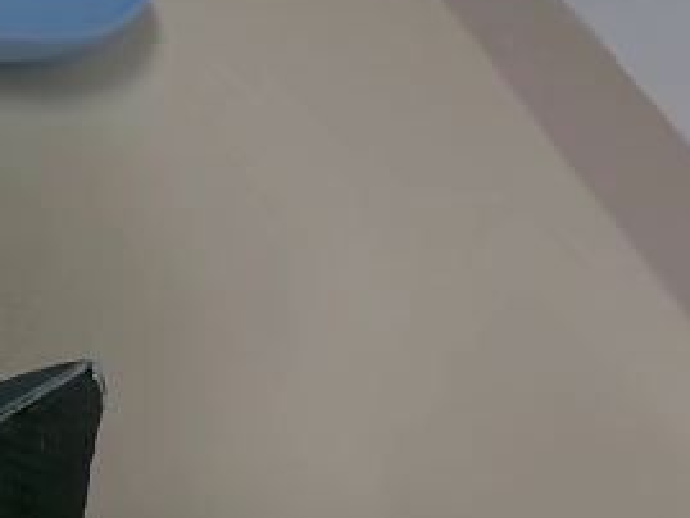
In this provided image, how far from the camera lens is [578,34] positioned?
30.83 inches

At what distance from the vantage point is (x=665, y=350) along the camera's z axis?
18.31 inches

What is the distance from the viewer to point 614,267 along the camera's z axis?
50.3 cm

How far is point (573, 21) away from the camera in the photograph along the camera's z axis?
803mm

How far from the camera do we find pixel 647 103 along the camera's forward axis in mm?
749

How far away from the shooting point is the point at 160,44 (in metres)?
0.424

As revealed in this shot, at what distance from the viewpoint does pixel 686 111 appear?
73.7 cm

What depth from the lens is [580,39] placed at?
77.6 centimetres

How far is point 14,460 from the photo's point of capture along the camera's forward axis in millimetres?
78
